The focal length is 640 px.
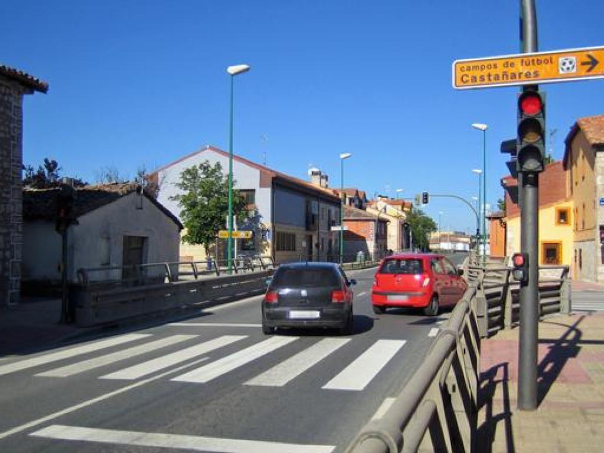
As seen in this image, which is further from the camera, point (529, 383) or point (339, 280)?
point (339, 280)

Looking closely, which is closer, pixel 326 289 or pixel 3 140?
pixel 326 289

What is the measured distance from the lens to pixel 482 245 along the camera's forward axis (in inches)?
1779

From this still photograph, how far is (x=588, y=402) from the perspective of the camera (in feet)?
22.3

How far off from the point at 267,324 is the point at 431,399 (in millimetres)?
9520

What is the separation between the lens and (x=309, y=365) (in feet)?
31.5

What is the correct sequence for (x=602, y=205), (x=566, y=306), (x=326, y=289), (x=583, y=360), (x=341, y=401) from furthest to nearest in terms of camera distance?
(x=602, y=205), (x=566, y=306), (x=326, y=289), (x=583, y=360), (x=341, y=401)

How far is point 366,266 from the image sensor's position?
61.4 metres

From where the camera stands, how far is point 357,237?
78.7 m

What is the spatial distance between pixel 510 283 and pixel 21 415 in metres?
10.3

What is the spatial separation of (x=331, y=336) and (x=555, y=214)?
3684 centimetres

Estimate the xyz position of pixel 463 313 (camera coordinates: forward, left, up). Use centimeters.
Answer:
(618, -156, -84)

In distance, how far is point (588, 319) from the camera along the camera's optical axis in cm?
1521

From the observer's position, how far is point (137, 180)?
53220 mm

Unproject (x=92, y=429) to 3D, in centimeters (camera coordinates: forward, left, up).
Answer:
(610, 202, -195)

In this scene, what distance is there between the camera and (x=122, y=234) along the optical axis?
2420cm

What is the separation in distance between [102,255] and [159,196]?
1125 inches

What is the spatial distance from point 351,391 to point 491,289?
6.29 m

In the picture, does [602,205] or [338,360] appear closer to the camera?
[338,360]

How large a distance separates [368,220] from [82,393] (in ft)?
236

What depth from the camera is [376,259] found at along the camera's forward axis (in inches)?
2794

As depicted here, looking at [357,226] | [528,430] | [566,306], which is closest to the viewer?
[528,430]

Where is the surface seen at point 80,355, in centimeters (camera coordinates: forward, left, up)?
(1060, 371, -216)
